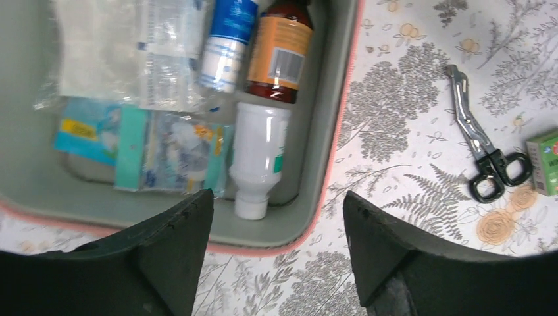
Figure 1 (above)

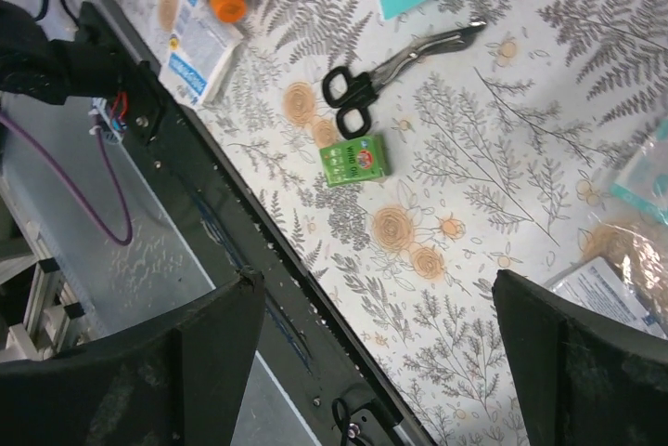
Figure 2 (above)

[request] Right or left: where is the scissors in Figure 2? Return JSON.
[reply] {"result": "right"}
